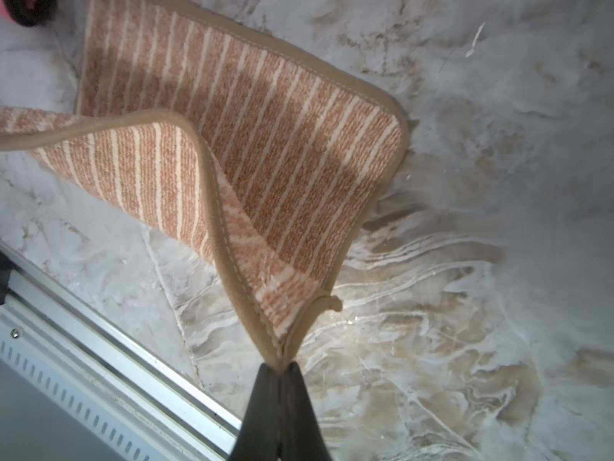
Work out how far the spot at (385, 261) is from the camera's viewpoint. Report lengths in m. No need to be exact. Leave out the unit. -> 0.18
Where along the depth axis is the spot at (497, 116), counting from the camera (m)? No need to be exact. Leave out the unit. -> 0.16
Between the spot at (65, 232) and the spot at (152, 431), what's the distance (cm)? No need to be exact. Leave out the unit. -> 20
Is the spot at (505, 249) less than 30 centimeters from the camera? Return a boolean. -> true
